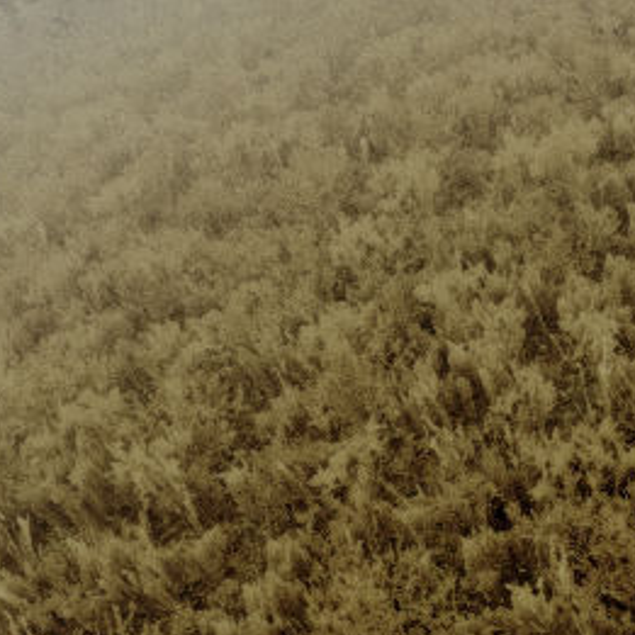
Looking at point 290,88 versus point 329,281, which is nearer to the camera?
point 329,281

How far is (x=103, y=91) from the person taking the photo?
12.5 metres

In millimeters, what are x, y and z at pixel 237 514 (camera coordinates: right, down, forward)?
(-444, 1076, 4930)

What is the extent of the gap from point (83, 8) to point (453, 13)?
12704 mm

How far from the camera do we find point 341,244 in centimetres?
576

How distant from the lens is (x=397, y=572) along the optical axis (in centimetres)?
413

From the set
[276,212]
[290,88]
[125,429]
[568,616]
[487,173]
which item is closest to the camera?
[568,616]

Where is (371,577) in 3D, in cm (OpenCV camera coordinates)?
(25, 106, 363)

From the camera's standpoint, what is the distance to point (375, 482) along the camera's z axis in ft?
15.5

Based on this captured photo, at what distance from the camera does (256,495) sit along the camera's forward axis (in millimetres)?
4728

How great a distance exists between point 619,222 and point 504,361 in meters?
1.67

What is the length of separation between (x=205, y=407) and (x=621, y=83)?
5.37m

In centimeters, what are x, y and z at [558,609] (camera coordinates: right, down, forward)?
(110, 126, 379)

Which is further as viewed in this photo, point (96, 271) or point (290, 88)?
point (290, 88)

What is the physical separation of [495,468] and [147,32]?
12.2 metres

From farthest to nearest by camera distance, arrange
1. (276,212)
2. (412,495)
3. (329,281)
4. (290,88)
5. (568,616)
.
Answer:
(290,88)
(276,212)
(329,281)
(412,495)
(568,616)

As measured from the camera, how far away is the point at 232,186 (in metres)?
8.48

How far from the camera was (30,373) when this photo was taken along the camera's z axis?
5891 millimetres

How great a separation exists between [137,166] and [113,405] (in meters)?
4.11

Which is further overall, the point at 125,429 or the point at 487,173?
the point at 487,173

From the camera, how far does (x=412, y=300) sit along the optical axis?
5.39 meters

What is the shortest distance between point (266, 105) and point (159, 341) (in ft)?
14.1

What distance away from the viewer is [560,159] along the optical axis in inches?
231
